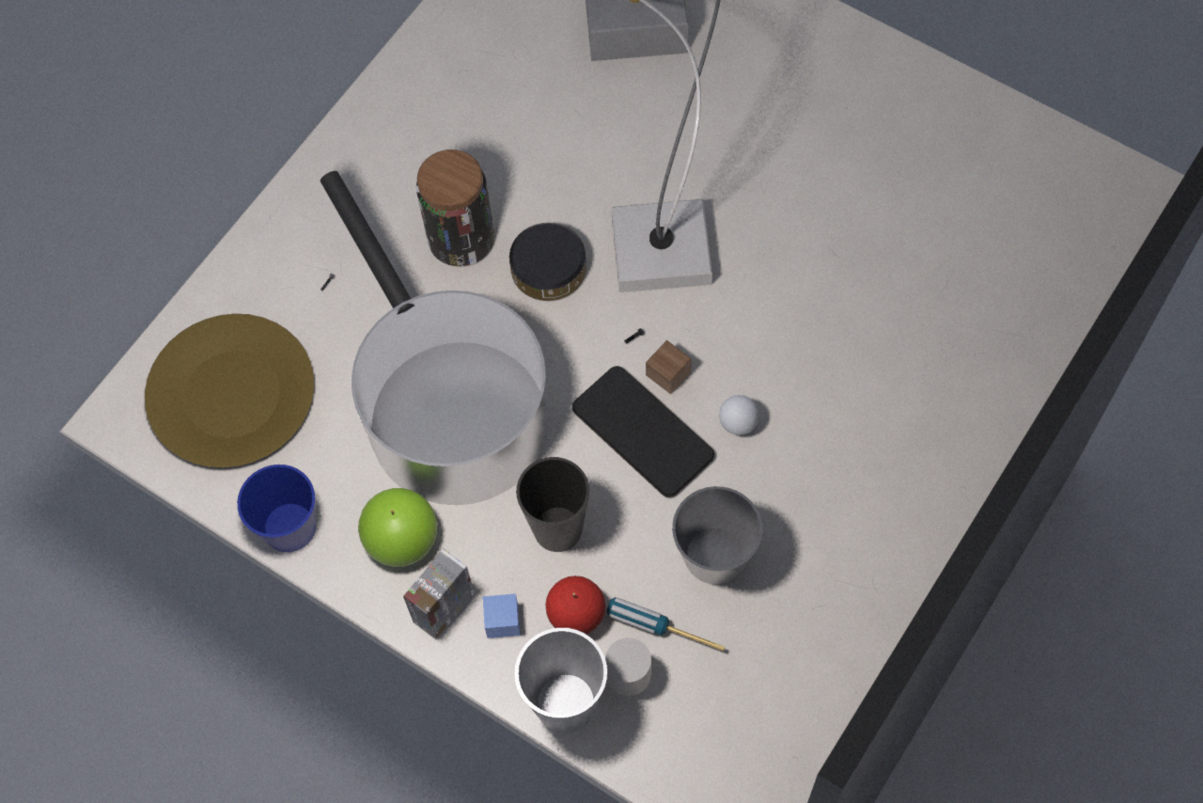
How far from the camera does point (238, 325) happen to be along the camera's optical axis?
203.0cm

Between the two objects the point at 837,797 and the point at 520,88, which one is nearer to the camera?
the point at 837,797

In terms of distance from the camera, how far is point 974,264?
2.06 metres

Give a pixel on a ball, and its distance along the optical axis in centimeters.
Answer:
[739,415], 194.1 centimeters

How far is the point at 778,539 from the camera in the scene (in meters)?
1.93

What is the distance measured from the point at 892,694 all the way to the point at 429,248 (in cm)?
95.5

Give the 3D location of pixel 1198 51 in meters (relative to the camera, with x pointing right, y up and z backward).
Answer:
(1.026, 0.601, -3.154)

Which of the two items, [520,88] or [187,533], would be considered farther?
[187,533]

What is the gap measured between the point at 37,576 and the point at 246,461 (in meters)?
1.00

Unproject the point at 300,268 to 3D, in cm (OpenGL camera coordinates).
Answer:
(-34.0, 15.0, -207.5)

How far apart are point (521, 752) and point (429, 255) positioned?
0.91 m

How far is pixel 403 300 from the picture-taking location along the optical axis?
192.4 centimetres

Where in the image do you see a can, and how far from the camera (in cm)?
(547, 261), 203.0 cm

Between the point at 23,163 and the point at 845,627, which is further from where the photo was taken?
the point at 23,163

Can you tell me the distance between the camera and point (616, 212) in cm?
206.1

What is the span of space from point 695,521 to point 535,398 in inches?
9.10

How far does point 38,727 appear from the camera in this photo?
271.0 centimetres

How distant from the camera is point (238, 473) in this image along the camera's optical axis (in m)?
1.97

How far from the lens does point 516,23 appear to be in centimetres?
220.6
